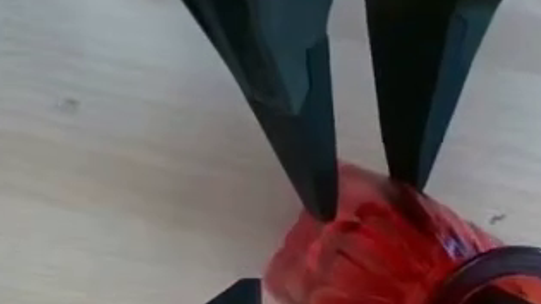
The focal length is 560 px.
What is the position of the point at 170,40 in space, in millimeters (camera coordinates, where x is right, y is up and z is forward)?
(-38, 43, 227)

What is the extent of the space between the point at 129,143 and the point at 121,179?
14 millimetres

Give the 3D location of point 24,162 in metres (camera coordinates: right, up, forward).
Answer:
(-0.091, -0.004, 0.217)

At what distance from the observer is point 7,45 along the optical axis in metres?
0.23

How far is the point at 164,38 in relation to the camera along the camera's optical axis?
227 mm

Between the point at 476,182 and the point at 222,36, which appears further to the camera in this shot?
the point at 476,182

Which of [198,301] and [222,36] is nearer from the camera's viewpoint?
[222,36]

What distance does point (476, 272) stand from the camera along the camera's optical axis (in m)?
0.10

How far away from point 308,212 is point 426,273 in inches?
1.54

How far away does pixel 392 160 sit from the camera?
0.556ft

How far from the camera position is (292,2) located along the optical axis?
0.12 m

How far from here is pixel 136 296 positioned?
20.5 cm

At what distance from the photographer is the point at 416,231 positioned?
14.2 centimetres

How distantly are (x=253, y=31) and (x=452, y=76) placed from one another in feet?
0.20

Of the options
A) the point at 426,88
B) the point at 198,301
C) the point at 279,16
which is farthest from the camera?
the point at 198,301

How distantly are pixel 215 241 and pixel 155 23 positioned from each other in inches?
3.49

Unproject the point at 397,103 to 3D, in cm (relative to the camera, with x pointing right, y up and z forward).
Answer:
(3.8, 1.4, 16.4)

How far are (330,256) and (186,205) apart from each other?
78 millimetres

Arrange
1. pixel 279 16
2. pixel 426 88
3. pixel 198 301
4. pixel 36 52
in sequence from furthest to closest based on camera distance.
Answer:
pixel 36 52, pixel 198 301, pixel 426 88, pixel 279 16

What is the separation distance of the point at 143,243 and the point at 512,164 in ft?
0.48

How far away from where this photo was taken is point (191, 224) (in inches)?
8.31

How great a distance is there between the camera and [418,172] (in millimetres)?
162

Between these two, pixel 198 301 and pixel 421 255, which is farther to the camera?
pixel 198 301
